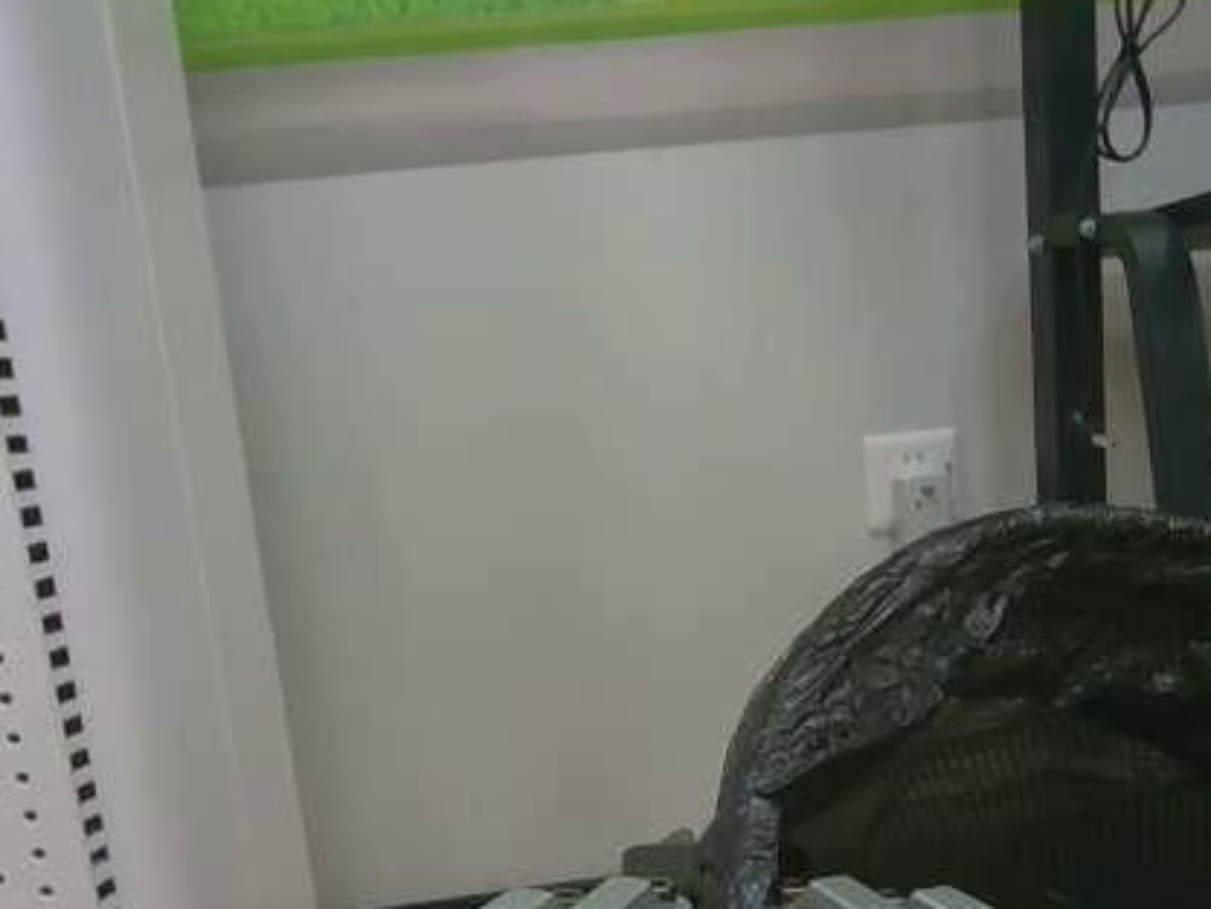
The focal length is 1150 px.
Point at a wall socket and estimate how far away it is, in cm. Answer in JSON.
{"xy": [913, 498], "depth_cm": 99.1}
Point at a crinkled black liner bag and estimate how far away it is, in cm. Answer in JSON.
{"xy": [1157, 733], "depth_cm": 28.5}
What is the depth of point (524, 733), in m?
1.025
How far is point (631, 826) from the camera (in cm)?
104.9
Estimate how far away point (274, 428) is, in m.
0.949
